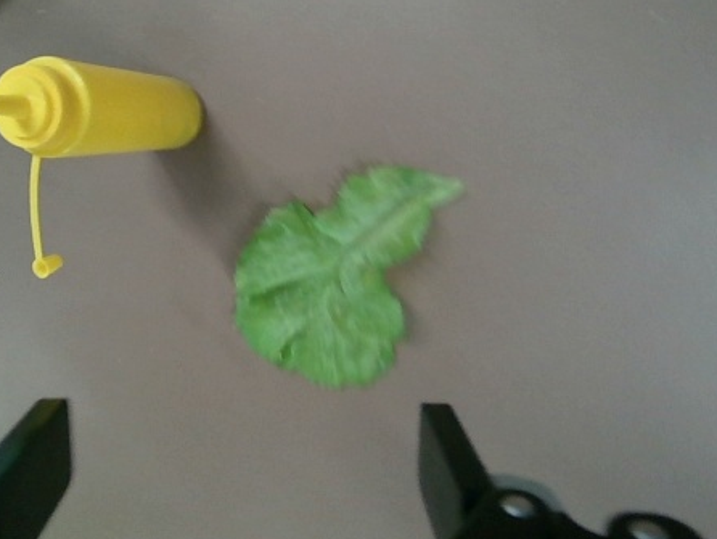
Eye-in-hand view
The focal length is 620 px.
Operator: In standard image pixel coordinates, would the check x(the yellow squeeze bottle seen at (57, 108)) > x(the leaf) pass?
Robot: No
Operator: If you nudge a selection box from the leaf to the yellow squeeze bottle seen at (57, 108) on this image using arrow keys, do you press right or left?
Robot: Left
